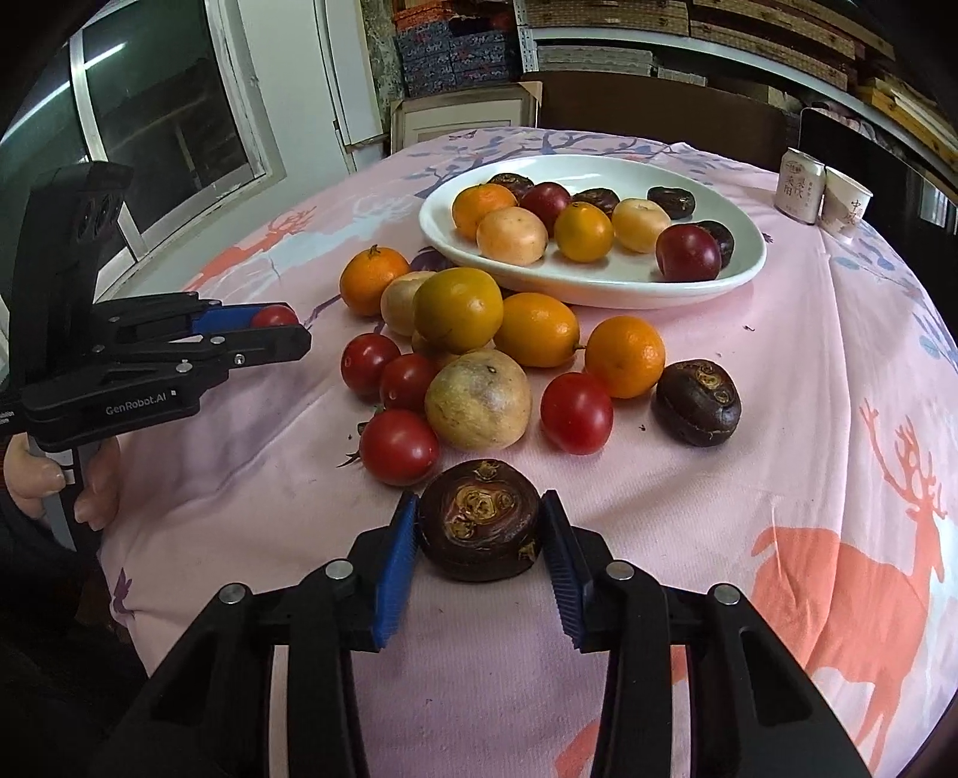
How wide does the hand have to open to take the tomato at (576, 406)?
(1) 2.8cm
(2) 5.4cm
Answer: (1)
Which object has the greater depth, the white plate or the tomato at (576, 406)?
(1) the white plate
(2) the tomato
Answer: (1)
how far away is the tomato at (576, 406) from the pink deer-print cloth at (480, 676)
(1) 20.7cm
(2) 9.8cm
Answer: (2)
